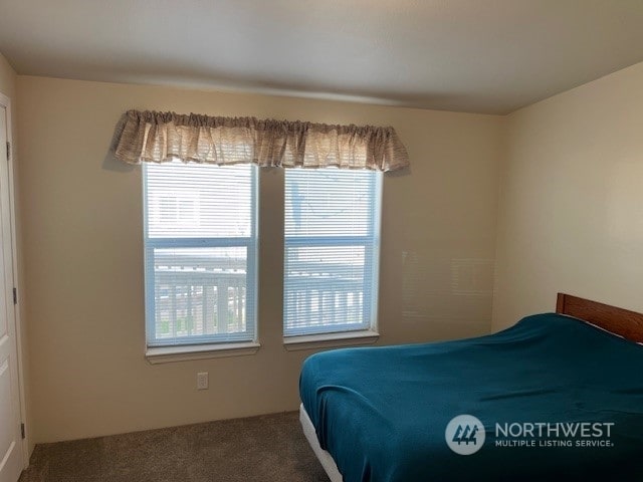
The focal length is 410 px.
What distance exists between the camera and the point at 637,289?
2318 mm

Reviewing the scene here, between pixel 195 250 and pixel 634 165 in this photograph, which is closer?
pixel 634 165

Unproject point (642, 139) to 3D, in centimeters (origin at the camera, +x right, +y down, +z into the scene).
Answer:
(180, -57, 229)

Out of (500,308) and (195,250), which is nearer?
(195,250)

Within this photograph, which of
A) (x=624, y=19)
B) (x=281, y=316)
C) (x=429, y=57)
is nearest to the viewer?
(x=624, y=19)

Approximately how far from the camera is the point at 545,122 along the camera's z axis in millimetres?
2982

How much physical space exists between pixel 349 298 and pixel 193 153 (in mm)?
1598

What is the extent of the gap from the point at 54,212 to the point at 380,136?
2250 millimetres

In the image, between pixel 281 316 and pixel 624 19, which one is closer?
pixel 624 19

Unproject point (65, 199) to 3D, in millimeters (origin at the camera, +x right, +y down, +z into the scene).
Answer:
(-1611, -263, 2580)

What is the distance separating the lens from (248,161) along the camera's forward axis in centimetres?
280

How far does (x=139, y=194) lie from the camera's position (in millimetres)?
2697

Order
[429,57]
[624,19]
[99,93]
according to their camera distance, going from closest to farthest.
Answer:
[624,19] < [429,57] < [99,93]

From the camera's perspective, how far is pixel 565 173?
111 inches

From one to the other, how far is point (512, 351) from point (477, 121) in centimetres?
187

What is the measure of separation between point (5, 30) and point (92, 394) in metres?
2.16

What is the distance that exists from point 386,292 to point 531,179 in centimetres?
141

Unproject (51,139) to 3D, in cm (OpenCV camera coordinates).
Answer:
(-166, -63, 253)

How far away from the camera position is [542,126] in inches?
118

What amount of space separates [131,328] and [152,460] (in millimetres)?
829

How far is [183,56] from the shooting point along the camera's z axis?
218 cm

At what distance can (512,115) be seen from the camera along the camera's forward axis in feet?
10.9

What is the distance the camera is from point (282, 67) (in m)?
2.35
